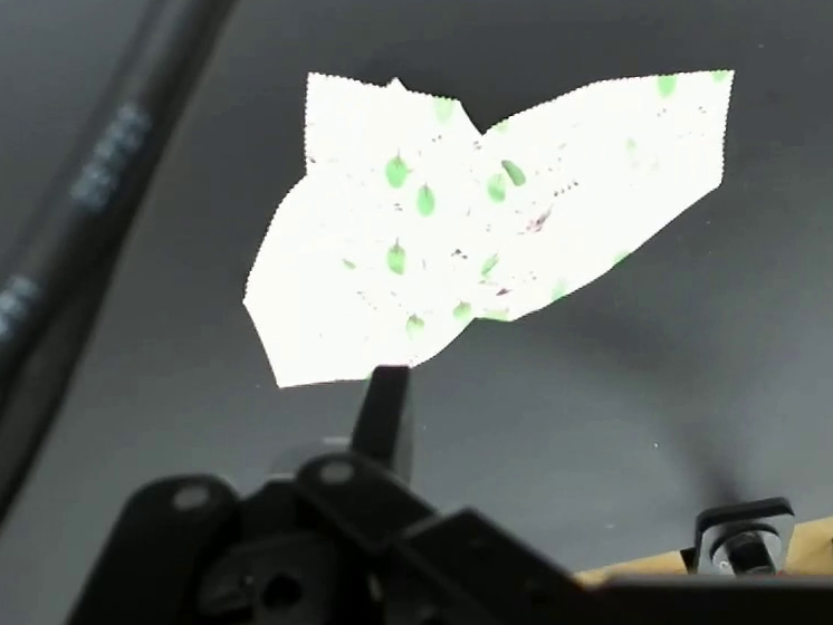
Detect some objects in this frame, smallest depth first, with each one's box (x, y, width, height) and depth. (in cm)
- white patterned cloth: [245, 70, 488, 317]; 44.7 cm
- black clamp: [683, 498, 112, 79]; 64.8 cm

